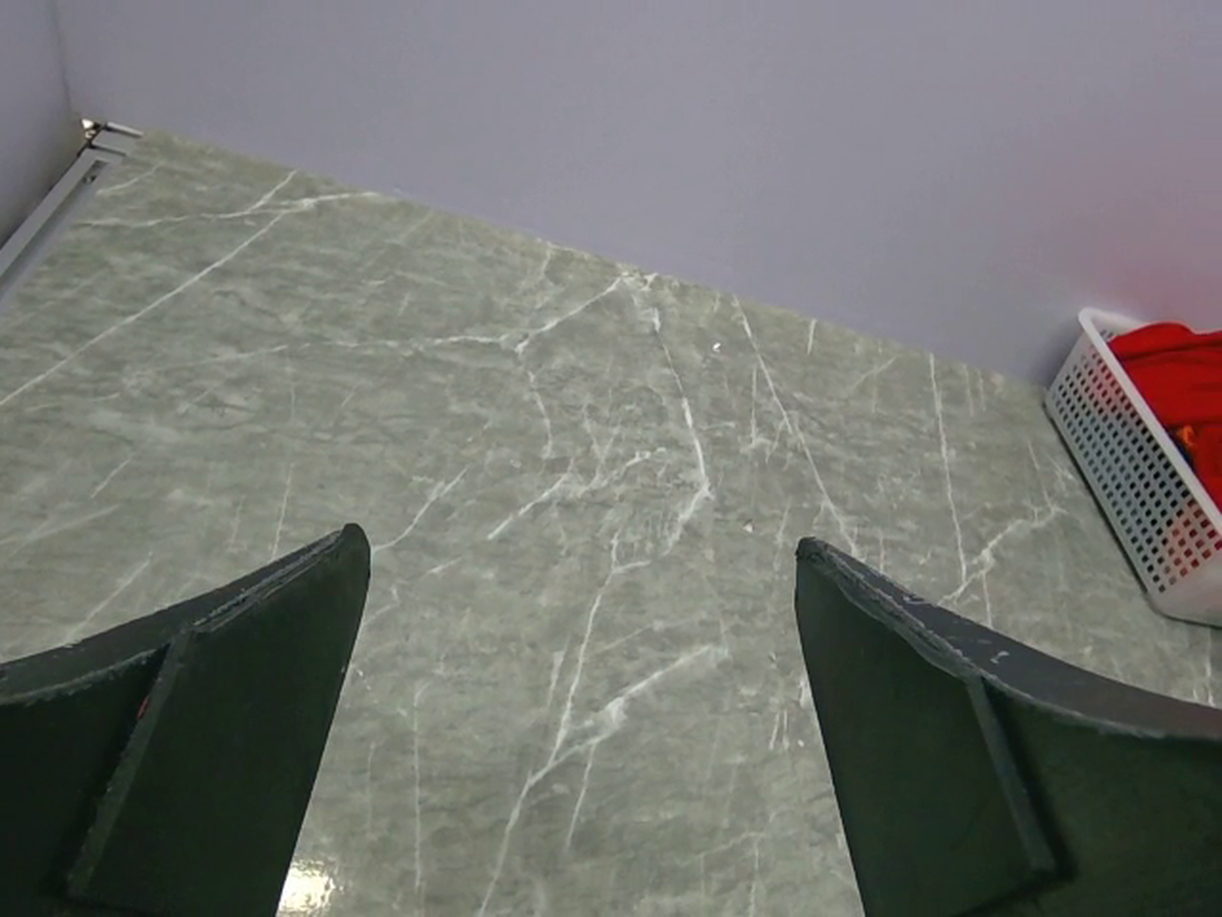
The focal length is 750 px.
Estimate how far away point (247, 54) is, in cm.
57.2
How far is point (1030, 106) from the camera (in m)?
0.62
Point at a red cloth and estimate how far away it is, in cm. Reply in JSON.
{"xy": [1173, 363], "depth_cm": 69.8}
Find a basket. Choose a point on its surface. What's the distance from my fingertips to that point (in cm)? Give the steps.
Where the fingertips would meet: at (578, 552), depth ≈ 14.9 cm
Basket: at (1165, 516), depth ≈ 65.3 cm
Ahead = object depth − fingertip depth = 65.3 − 14.9 = 50.4 cm
Right of the fingertips ≈ 49.8 cm
Down from the fingertips ≈ 2.9 cm
Total distance = √(ahead² + right² + down²) = √(50.4² + 49.8² + 2.9²) = 70.9 cm
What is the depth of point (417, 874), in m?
0.34
